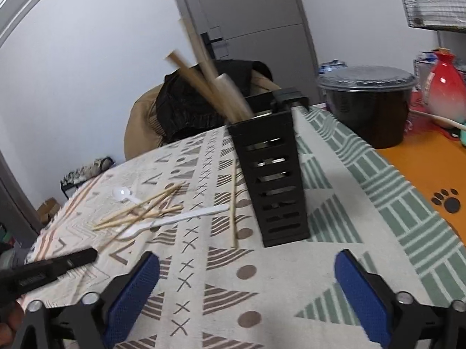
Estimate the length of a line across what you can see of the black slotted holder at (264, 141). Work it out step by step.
Actual size ≈ 14.4 cm
Opposite edges: (267, 93), (269, 246)
Size in pixels = sqrt((269 - 267)^2 + (246 - 93)^2) = 153 px
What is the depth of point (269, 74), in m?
0.661
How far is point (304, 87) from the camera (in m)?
1.655
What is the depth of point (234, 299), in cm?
17.2
